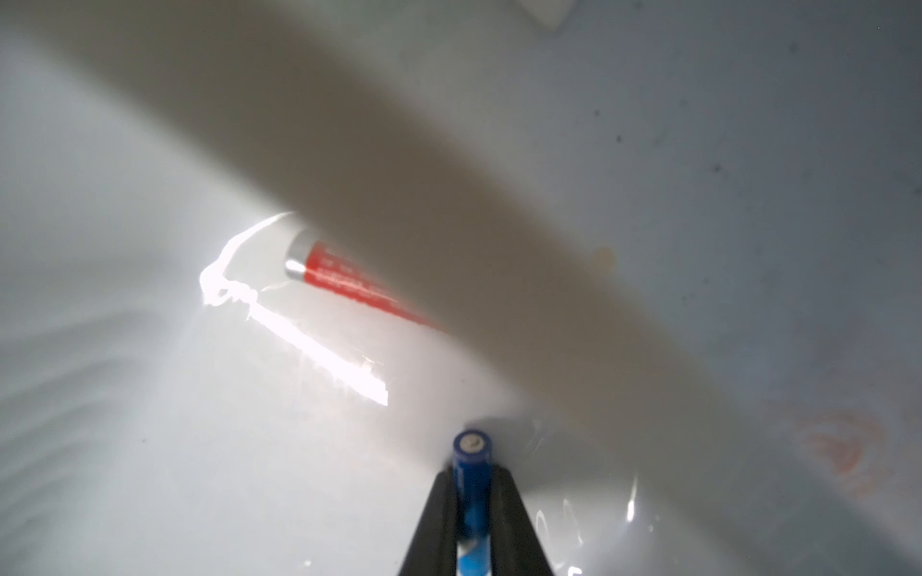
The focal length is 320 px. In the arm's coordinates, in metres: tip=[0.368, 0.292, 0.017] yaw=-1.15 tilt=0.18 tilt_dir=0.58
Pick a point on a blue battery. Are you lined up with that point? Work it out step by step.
Blue battery: at (471, 457)
Going straight down, the gripper lands at: (465, 480)
Gap right in the picture ~ 0.002 m
Gap up in the picture ~ 0.014 m
Picture right, in the arm's axes = (cos(yaw), sin(yaw)) = (cos(-1.15), sin(-1.15)) = (0.408, -0.913)
Picture up, in the arm's axes = (-sin(yaw), cos(yaw)) = (0.913, 0.408)
Move = gap right * picture right + gap up * picture up = 0.002 * (0.408, -0.913) + 0.014 * (0.913, 0.408) = (0.014, 0.004) m
New position = tip + move = (0.368, 0.292) + (0.014, 0.004) = (0.382, 0.296) m
Distance to move = sqrt(0.014**2 + 0.004**2) = 0.015 m
Lined up (within 0.02 m)? 0.015 < 0.02, so yes
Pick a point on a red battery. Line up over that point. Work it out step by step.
Red battery: at (349, 284)
Going straight down, the gripper lands at: (465, 480)
Gap right in the picture ~ -0.027 m
Gap up in the picture ~ 0.056 m
Picture right, in the arm's axes = (cos(yaw), sin(yaw)) = (cos(-1.15), sin(-1.15)) = (0.408, -0.913)
Picture up, in the arm's axes = (-sin(yaw), cos(yaw)) = (0.913, 0.408)
Move = gap right * picture right + gap up * picture up = -0.027 * (0.408, -0.913) + 0.056 * (0.913, 0.408) = (0.040, 0.047) m
New position = tip + move = (0.368, 0.292) + (0.040, 0.047) = (0.408, 0.339) m
Distance to move = sqrt(0.040**2 + 0.047**2) = 0.062 m
Lined up before the move (within 0.02 m)? 0.062 >= 0.02, so no
